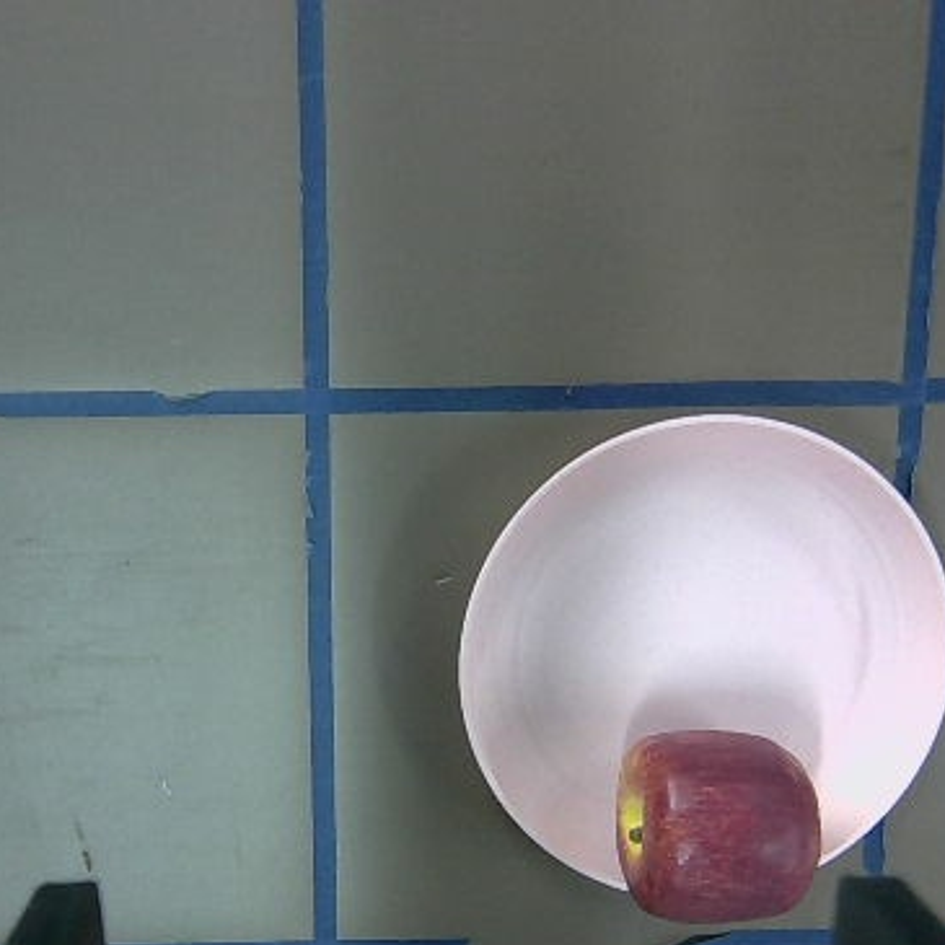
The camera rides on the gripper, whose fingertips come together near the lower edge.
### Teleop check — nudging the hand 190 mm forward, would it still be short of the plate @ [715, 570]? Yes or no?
Yes.

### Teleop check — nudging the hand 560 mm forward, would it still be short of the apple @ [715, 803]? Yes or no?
No.

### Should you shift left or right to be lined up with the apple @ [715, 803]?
Right.

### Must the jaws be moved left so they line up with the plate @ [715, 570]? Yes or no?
No.

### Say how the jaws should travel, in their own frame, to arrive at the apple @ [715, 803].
104 mm right, 85 mm down, 269 mm forward.

